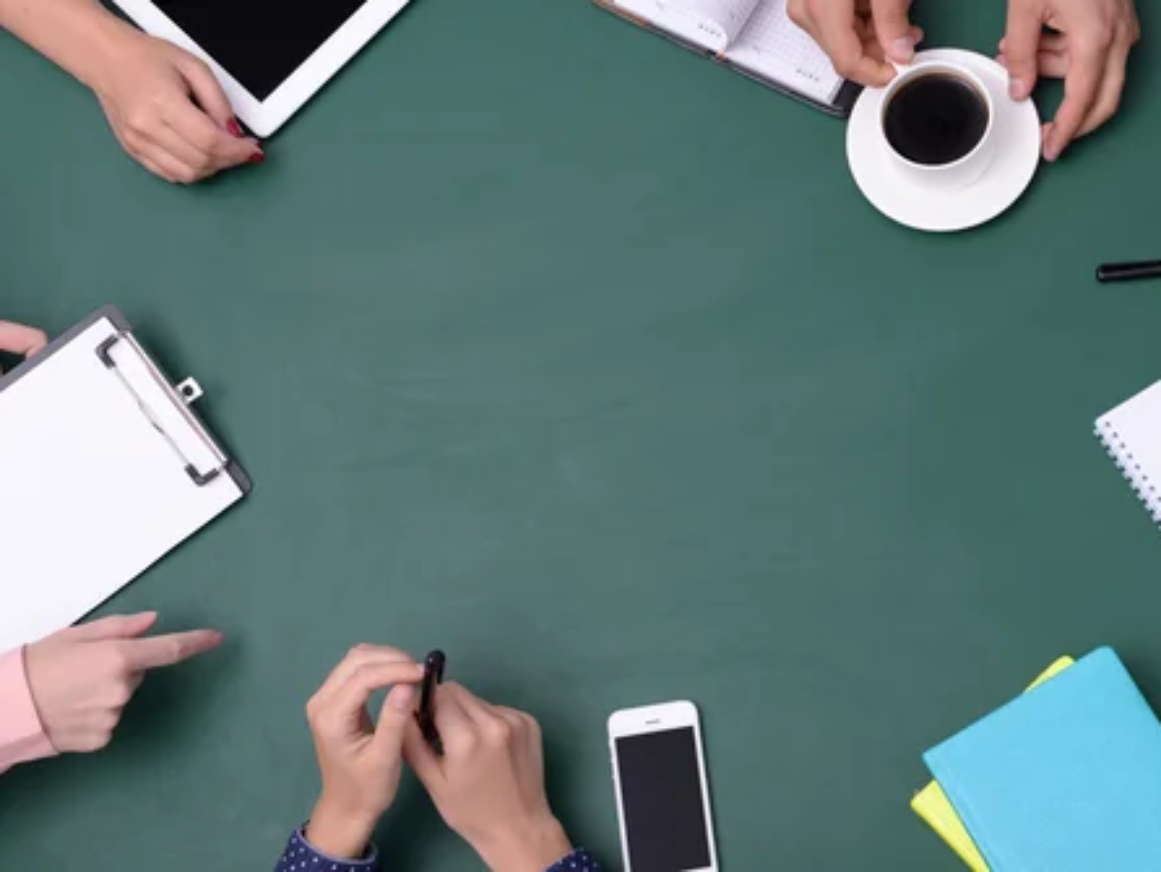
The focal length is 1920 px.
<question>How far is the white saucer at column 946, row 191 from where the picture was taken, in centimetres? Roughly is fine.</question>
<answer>127 centimetres.</answer>
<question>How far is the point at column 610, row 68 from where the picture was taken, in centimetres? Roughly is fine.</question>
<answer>132 centimetres.</answer>
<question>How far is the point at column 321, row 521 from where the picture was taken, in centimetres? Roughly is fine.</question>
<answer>129 centimetres.</answer>
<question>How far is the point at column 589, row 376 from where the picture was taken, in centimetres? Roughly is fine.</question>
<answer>129 centimetres.</answer>
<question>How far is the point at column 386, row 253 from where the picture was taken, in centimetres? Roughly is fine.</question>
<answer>132 centimetres.</answer>
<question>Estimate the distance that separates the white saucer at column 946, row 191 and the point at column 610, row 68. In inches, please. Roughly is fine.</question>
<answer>10 inches.</answer>
